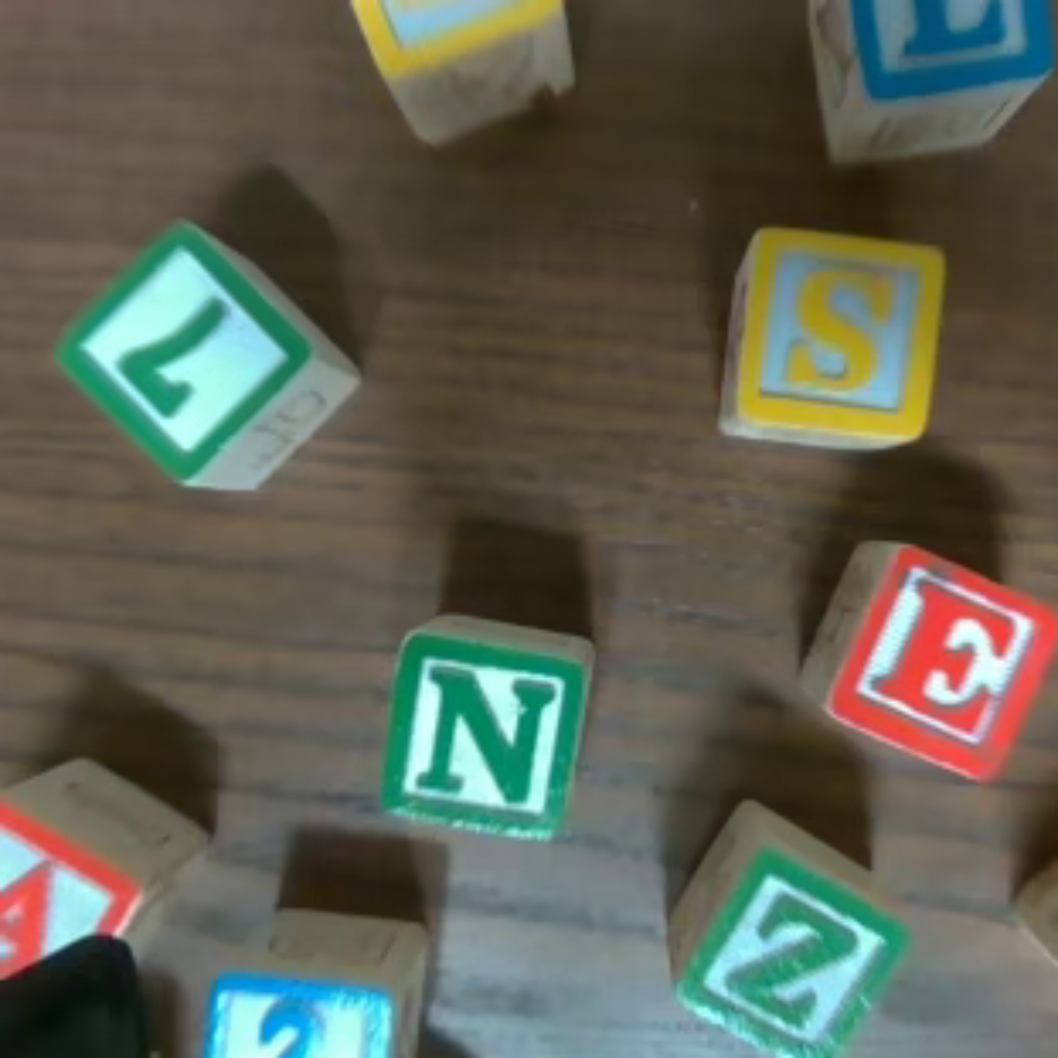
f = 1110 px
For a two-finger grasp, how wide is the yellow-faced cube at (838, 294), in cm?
About 3.1 cm.

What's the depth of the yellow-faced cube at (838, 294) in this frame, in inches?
About 6.7 in.

